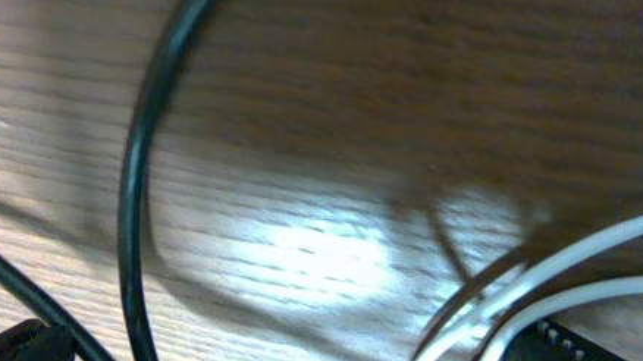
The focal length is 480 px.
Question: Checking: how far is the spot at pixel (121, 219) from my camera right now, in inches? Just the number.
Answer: 3.9

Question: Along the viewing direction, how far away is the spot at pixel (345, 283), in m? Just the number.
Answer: 0.100

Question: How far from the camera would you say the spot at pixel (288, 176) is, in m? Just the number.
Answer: 0.091

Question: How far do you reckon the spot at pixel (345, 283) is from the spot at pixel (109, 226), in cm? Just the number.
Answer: 5.3

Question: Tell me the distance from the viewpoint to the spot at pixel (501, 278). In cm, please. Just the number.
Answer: 9.4

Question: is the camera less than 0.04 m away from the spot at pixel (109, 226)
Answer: Nope

